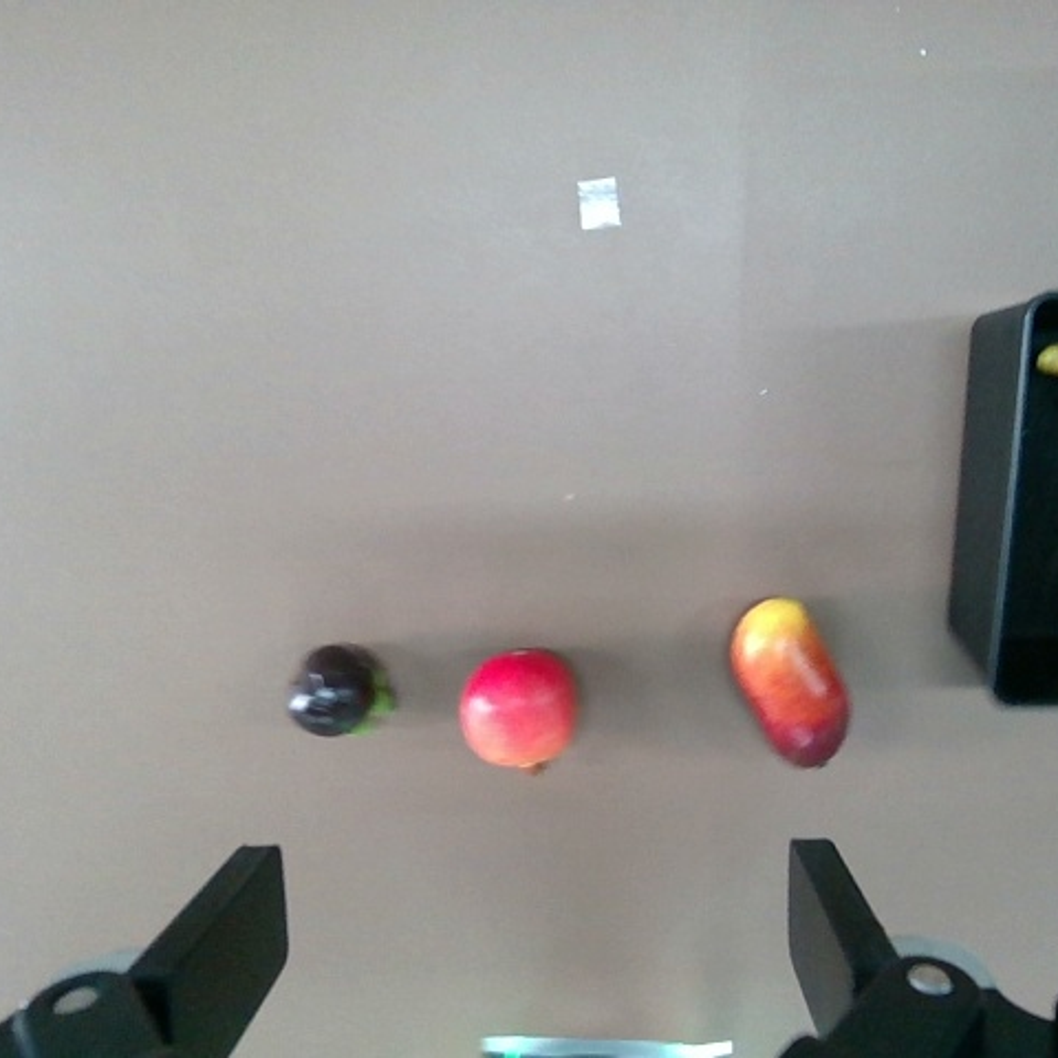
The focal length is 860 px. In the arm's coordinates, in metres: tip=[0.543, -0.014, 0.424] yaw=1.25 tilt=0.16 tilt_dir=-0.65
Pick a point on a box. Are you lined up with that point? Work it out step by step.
Box: at (990, 508)
Where the gripper would land: (612, 478)
Gap right in the image ≈ 0.231 m
Gap up in the image ≈ -0.011 m
Image right, in the arm's axes = (cos(yaw), sin(yaw)) = (cos(1.25), sin(1.25)) = (0.315, 0.949)
Image up, in the arm's axes = (-sin(yaw), cos(yaw)) = (-0.949, 0.315)
Move = gap right · image right + gap up · image up = 0.231 · (0.315, 0.949) + (-0.011) · (-0.949, 0.315) = (0.083, 0.216) m
New position = tip + move = (0.543, -0.014) + (0.083, 0.216) = (0.626, 0.202) m
Length of the move = √(0.083² + 0.216²) = 0.231 m
Lined up (within 0.02 m)? 0.231 ≥ 0.02, so no
